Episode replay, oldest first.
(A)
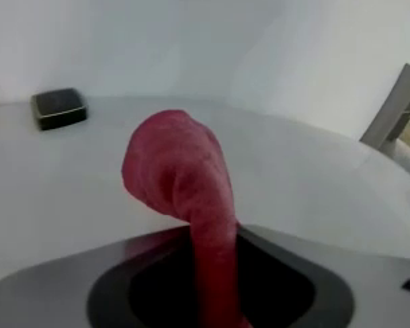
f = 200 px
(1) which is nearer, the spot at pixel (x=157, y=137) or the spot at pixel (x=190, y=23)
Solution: The spot at pixel (x=157, y=137).
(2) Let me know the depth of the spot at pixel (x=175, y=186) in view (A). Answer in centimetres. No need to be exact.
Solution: ~10 centimetres.
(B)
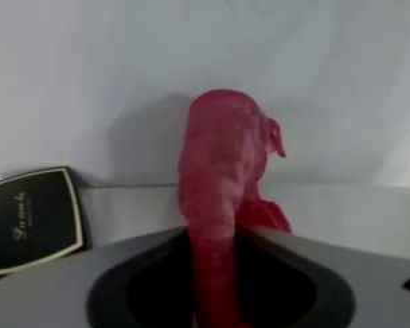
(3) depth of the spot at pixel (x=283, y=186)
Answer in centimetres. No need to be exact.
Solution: ~17 centimetres.
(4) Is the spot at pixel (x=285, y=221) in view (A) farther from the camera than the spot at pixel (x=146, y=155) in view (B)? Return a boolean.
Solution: True
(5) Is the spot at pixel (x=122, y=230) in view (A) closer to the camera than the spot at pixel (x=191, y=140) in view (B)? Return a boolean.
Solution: False
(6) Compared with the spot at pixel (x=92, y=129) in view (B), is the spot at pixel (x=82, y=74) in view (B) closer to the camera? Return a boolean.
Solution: True
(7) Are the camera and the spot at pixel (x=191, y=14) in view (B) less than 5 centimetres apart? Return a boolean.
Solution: False
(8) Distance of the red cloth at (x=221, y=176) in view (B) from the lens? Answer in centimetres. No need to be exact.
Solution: ~10 centimetres.
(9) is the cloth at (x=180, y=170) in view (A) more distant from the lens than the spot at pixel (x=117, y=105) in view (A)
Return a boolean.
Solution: False
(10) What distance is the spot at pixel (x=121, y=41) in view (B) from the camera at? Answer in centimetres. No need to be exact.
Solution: ~8 centimetres.
